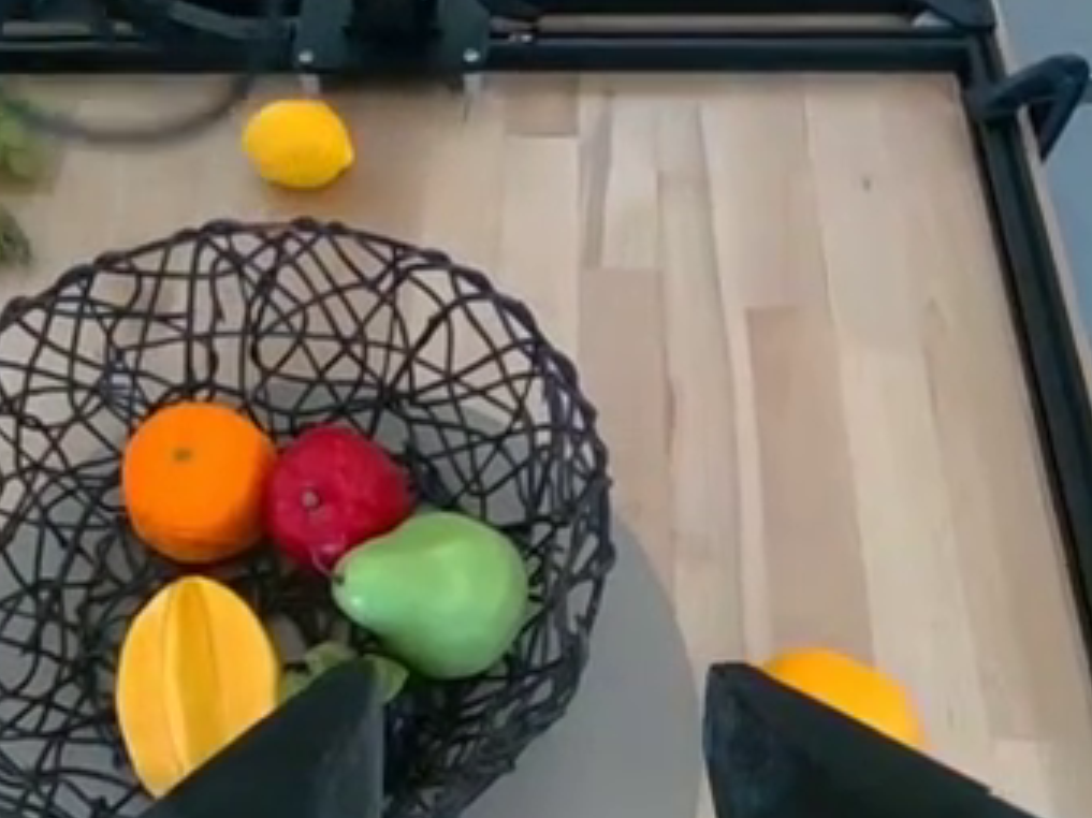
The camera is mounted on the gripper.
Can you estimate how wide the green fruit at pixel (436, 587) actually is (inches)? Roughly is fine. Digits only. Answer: 3
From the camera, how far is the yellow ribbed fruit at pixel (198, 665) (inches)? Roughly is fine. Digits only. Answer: 17
